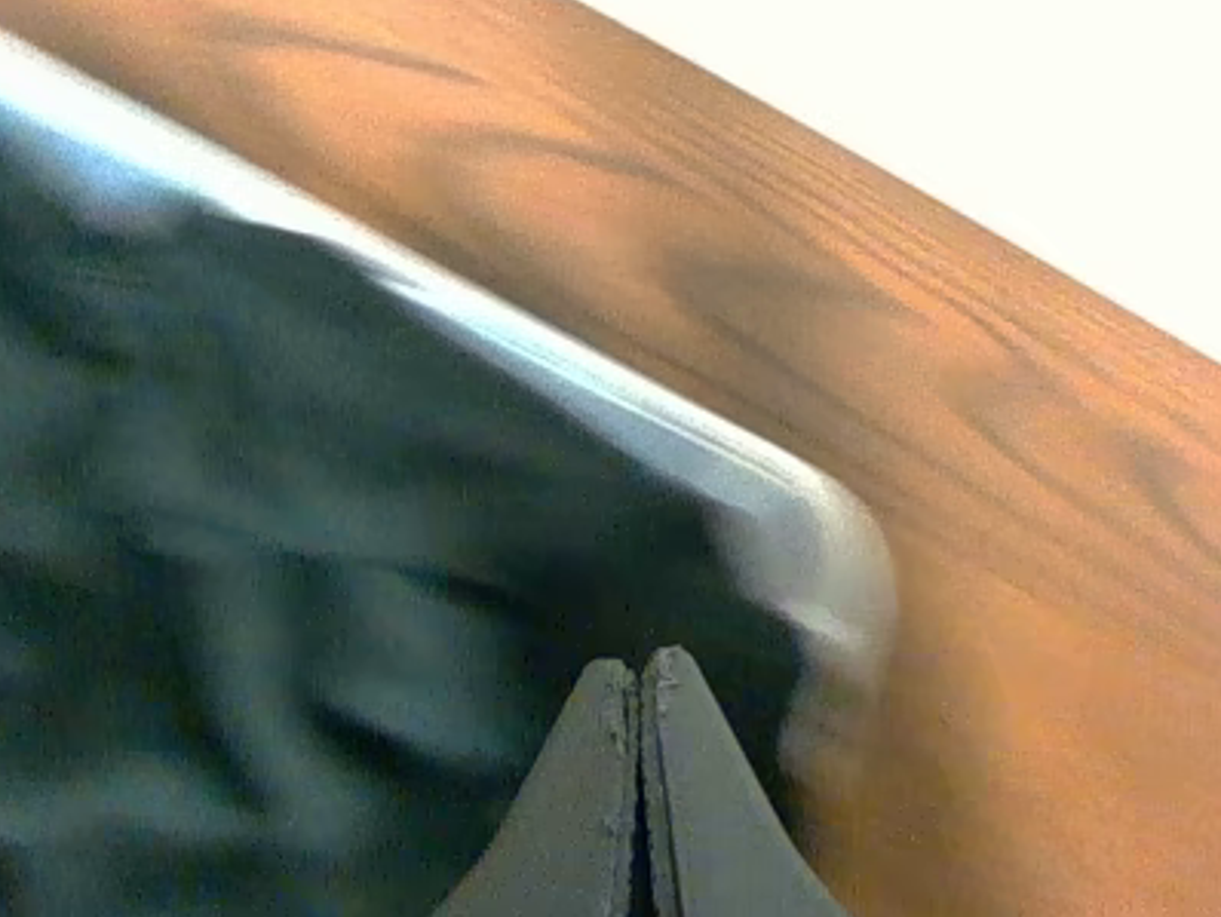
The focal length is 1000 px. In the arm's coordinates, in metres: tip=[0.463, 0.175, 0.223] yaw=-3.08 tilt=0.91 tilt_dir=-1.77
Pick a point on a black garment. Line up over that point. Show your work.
Black garment: at (157, 571)
Where the gripper would land: (442, 786)
Gap right in the picture ≈ -0.063 m
Gap up in the picture ≈ 0.040 m
Picture right, in the arm's axes = (cos(yaw), sin(yaw)) = (cos(-3.08), sin(-3.08)) = (-0.998, -0.062)
Picture up, in the arm's axes = (-sin(yaw), cos(yaw)) = (0.062, -0.998)
Move = gap right × picture right + gap up × picture up = -0.063 × (-0.998, -0.062) + 0.040 × (0.062, -0.998) = (0.065, -0.036) m
Goal = tip + move = (0.463, 0.175) + (0.065, -0.036) = (0.528, 0.139) m
Length of the move = √(0.065² + (-0.036)²) = 0.074 m
Lined up before moving (within 0.02 m)? 0.074 ≥ 0.02, so no
